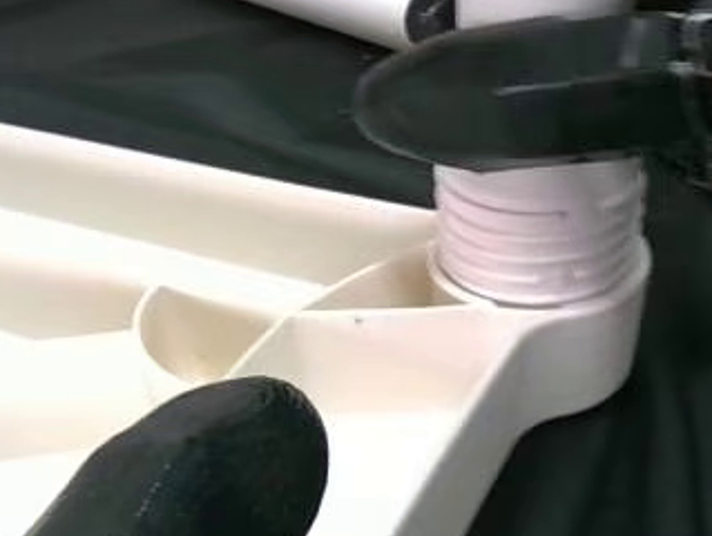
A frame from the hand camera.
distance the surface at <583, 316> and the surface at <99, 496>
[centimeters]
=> 14.0cm
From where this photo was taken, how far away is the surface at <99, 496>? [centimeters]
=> 7.2cm
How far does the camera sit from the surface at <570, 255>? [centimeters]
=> 19.0cm
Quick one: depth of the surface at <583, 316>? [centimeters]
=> 19.4cm
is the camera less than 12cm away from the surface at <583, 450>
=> No
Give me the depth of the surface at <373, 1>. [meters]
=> 0.393m
